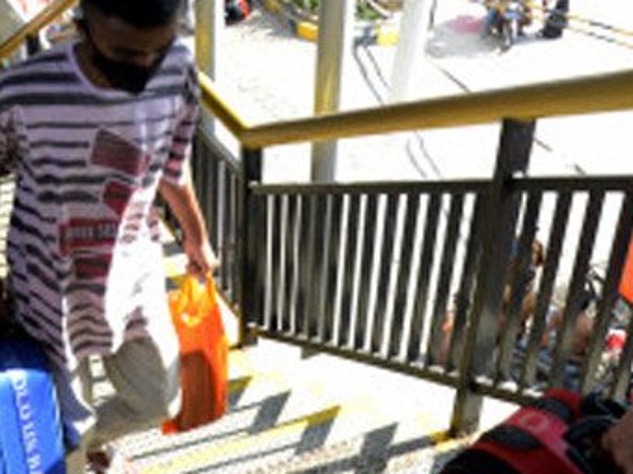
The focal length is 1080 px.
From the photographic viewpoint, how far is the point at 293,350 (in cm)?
495

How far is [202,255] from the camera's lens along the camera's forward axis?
3068 mm

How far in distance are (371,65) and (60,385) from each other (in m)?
16.2

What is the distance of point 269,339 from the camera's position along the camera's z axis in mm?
4638

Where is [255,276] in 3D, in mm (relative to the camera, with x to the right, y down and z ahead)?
(-260, 166, 4577)

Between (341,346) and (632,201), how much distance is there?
168 centimetres

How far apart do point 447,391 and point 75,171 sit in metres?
2.38

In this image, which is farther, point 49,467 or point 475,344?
point 475,344

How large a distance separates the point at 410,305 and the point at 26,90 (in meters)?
2.06

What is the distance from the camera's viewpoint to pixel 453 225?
3.46 m

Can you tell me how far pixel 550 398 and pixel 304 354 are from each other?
287 cm

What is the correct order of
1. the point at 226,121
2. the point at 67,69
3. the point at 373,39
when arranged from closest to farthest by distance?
the point at 67,69, the point at 226,121, the point at 373,39

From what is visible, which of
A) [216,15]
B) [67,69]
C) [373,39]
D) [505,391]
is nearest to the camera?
[67,69]

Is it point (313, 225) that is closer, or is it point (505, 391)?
point (505, 391)

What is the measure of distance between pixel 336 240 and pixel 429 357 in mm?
595

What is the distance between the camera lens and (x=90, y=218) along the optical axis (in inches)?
100

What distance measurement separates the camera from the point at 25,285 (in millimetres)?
2696

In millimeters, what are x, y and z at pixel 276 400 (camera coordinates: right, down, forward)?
(-152, 613, 4032)

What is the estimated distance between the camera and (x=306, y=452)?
139 inches

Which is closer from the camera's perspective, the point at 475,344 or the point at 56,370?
the point at 56,370

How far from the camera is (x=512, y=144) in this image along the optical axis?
303 centimetres

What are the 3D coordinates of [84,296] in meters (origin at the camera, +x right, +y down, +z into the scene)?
(-0.58, 0.15, 2.65)

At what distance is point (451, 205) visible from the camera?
135 inches
